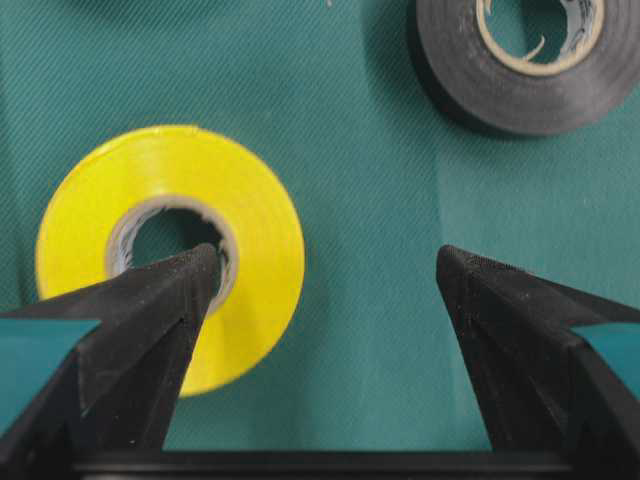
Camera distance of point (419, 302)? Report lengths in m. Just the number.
0.20
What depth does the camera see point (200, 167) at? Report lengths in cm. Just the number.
18
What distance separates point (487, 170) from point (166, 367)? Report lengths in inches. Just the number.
5
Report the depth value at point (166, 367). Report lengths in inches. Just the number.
5
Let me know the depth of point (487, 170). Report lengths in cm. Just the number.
20
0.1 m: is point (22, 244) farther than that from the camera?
Yes.
